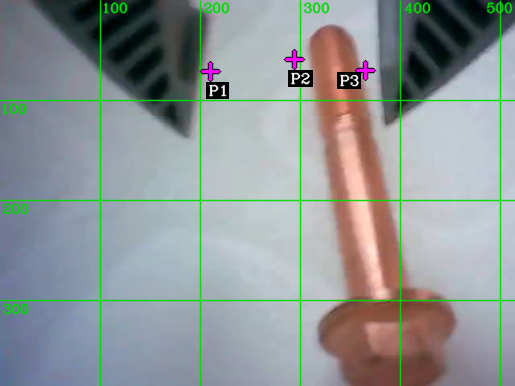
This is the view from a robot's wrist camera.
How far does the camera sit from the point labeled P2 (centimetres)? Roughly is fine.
About 13cm from the camera.

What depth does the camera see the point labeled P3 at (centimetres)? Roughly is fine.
It's roughly 13cm from the lens.

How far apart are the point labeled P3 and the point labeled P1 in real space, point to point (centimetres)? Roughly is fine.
5cm

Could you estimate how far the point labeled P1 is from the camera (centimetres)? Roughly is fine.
About 13cm.

